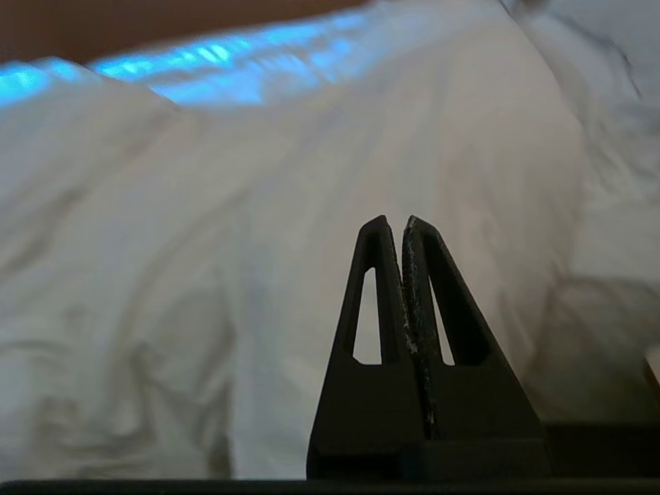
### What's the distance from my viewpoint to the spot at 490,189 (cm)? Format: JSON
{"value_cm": 42.3}

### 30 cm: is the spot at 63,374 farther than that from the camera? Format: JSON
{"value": true}

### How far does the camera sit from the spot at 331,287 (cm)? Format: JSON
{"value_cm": 37.4}

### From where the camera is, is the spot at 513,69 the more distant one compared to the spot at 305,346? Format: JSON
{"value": true}

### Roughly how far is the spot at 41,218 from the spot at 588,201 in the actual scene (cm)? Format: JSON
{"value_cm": 66.7}

